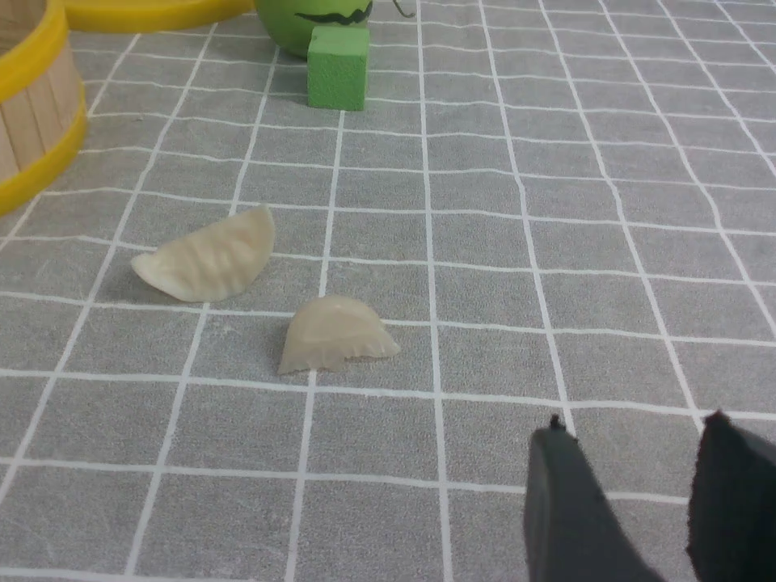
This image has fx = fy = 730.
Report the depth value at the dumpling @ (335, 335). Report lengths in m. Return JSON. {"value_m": 0.302}
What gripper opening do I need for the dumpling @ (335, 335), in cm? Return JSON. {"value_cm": 4.1}
